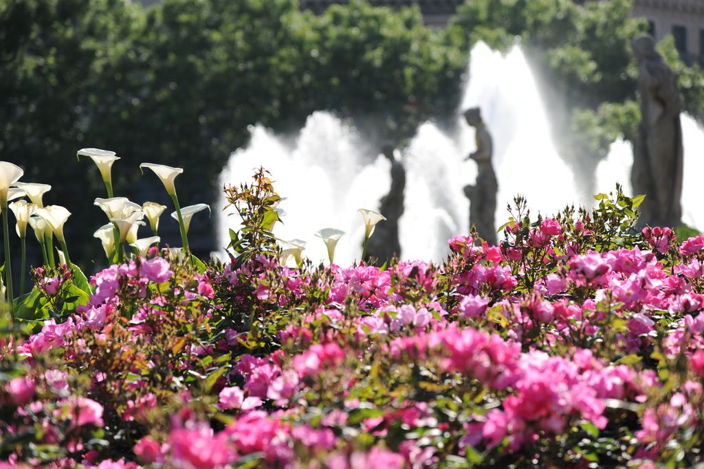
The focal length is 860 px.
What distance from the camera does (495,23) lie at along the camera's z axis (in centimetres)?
3158

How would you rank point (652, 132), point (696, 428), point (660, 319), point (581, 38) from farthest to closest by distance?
point (581, 38)
point (652, 132)
point (660, 319)
point (696, 428)

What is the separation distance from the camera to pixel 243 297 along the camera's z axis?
346 cm

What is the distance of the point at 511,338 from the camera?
9.40 feet

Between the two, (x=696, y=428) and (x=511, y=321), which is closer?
(x=696, y=428)

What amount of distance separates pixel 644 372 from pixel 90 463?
62.8 inches

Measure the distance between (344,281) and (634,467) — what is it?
6.17ft

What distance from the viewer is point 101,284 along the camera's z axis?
3.42 metres

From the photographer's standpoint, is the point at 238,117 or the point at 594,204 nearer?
the point at 594,204

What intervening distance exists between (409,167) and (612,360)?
67.2ft

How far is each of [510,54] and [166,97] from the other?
10829 millimetres

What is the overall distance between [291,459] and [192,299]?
1.51 m

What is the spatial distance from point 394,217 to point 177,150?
15482 mm

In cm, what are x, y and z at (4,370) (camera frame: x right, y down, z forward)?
(-91, 36, 228)

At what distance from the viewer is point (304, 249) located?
422 cm

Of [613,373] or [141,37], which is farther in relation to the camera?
[141,37]

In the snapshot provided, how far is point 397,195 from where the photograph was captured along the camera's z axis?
11.2m

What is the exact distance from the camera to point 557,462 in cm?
226

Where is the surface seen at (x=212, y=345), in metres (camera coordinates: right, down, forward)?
(-0.51, 0.41, 3.17)

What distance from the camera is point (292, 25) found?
2702 centimetres

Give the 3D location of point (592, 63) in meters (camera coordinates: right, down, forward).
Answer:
(8.19, -5.81, 29.36)

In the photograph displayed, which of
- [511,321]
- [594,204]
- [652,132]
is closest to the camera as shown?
[511,321]

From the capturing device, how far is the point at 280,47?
2688cm
